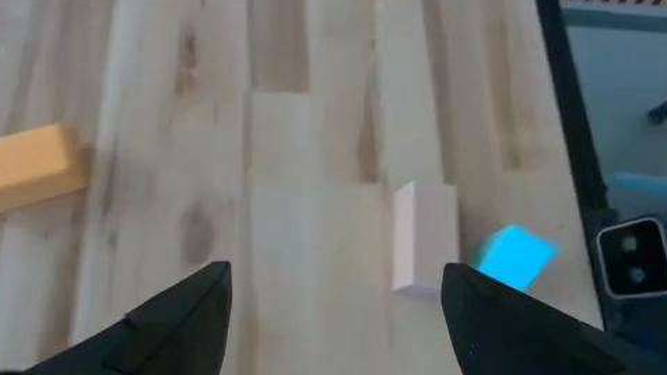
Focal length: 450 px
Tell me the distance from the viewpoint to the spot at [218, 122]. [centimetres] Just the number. 28.7
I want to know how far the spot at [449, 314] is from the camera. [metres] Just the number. 0.105
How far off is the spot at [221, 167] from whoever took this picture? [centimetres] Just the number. 27.7
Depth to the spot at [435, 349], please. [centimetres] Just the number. 26.4
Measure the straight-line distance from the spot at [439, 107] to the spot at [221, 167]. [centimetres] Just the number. 15.5
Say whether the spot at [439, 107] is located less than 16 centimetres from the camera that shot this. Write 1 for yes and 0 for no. 0
